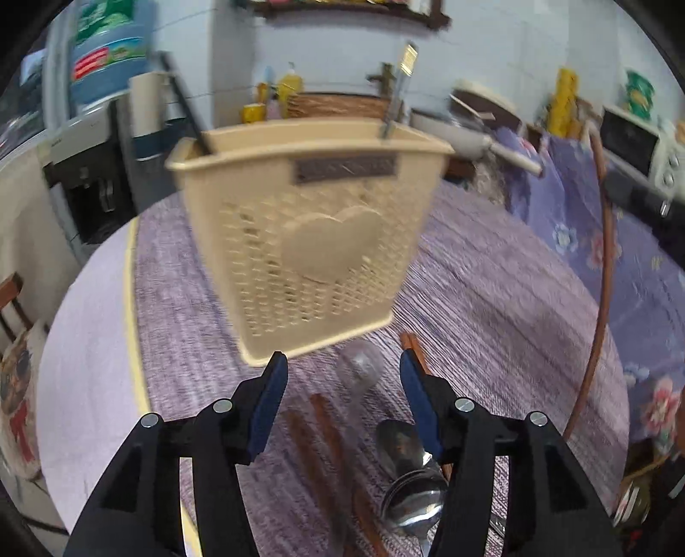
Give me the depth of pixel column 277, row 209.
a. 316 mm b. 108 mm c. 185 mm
b.
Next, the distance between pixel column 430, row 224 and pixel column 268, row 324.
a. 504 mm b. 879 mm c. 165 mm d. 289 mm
d.
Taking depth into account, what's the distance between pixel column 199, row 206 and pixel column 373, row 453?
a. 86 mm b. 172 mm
b.
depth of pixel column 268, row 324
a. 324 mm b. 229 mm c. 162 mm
c.
